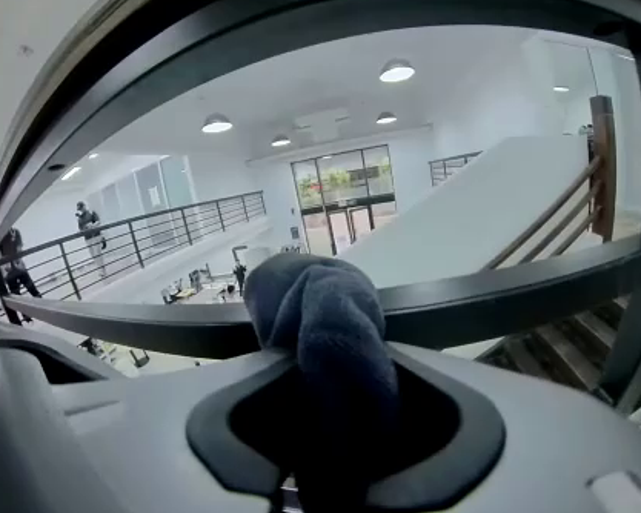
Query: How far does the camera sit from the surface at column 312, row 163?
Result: 759.5 cm
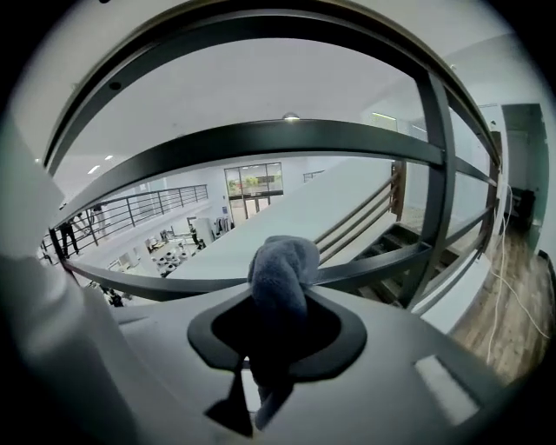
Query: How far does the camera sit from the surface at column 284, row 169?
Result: 739.5 cm
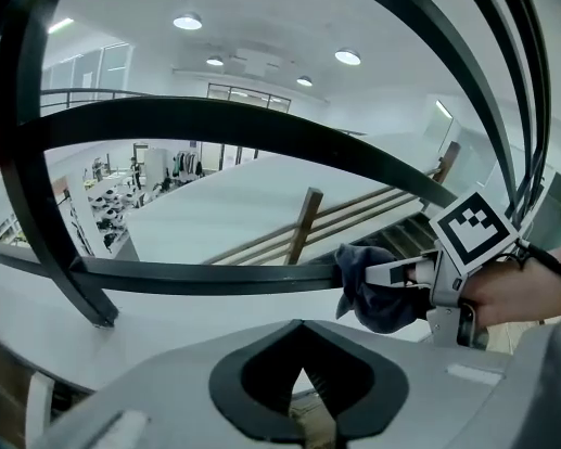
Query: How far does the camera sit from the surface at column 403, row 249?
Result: 180.6 cm
